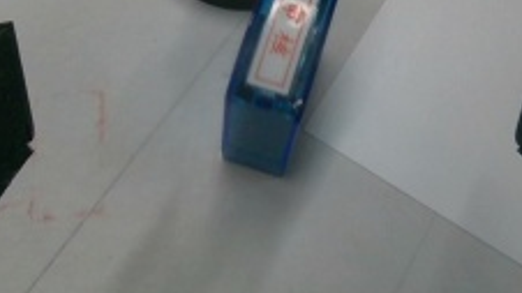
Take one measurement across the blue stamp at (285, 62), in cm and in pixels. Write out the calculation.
Actual size ~ 1.9 cm
Opposite edges: (241, 49), (316, 71)
Size in pixels = sqrt((316 - 241)**2 + (71 - 49)**2) = 78 px
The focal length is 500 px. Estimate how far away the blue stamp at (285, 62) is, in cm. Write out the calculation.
Depth = focal length * actual size / size in pixels = 500 * 1.9 / 78 = 12.2 cm
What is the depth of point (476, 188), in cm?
16.5
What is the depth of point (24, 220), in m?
0.159
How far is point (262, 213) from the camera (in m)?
0.161
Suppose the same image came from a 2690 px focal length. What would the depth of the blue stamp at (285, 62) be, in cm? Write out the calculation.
Depth = focal length * actual size / size in pixels = 2690 * 1.9 / 78 = 65.5 cm
